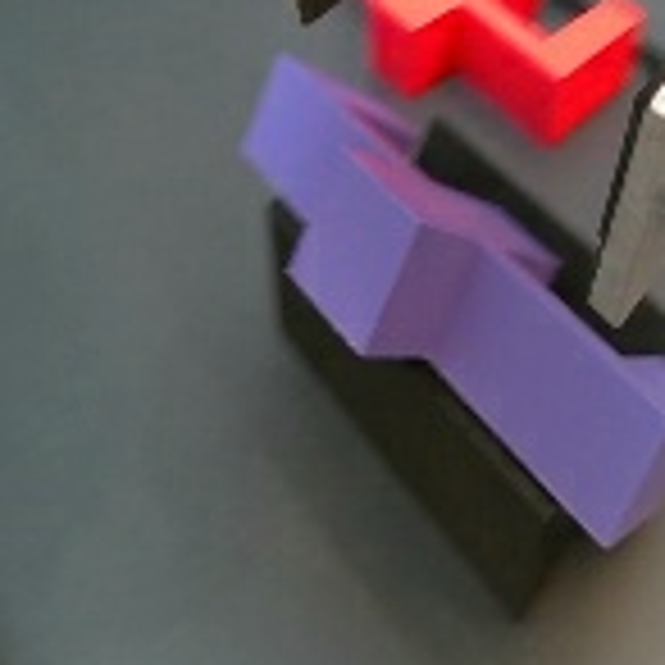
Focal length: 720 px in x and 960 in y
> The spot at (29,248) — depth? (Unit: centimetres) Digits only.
30.6
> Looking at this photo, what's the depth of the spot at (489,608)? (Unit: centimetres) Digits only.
22.4
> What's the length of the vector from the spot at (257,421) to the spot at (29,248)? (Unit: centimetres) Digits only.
11.8
